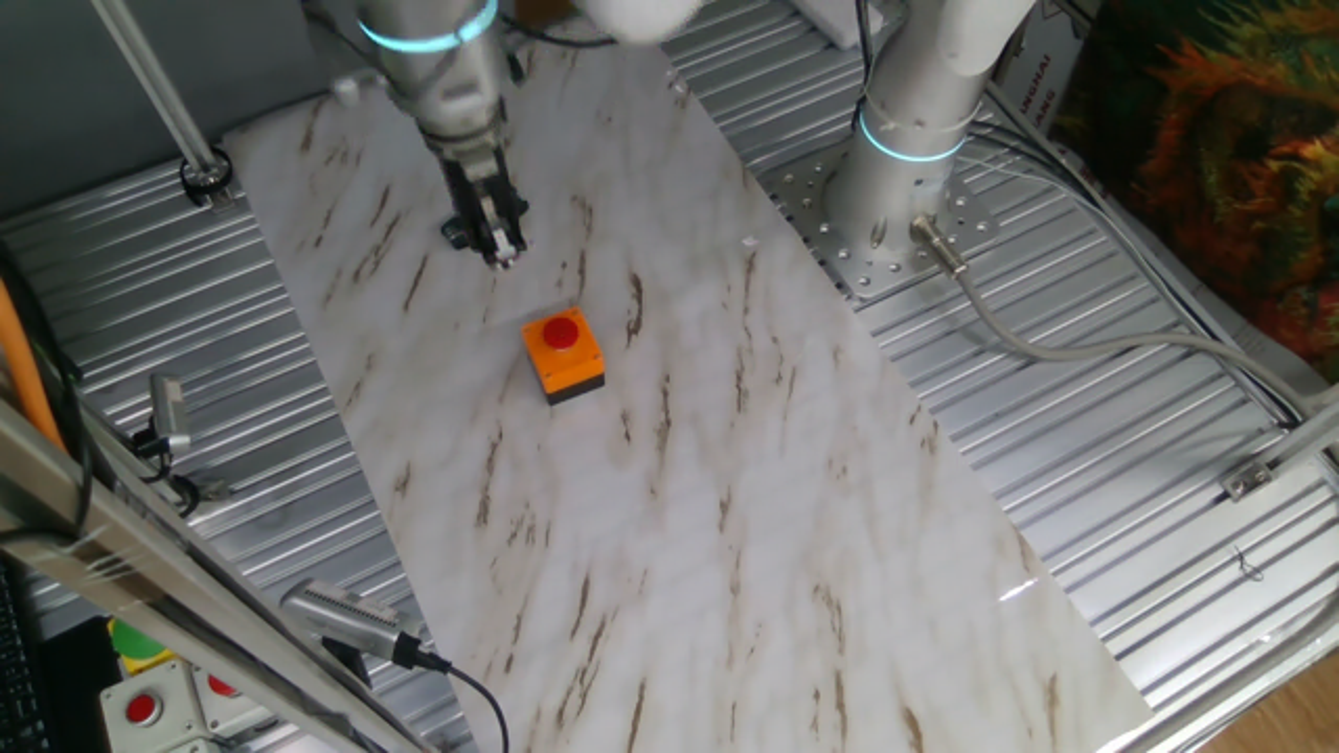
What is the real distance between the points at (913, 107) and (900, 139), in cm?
4.8
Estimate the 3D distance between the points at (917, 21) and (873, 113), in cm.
13.9
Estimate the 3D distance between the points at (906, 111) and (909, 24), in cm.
9.9
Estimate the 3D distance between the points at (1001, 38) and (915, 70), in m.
0.086
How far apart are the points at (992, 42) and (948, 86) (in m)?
0.060
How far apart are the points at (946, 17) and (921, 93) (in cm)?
11.0
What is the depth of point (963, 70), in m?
0.975
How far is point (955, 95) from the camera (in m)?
1.007
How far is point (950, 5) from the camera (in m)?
0.893
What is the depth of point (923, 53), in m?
0.969
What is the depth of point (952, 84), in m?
0.992
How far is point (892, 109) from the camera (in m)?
1.047
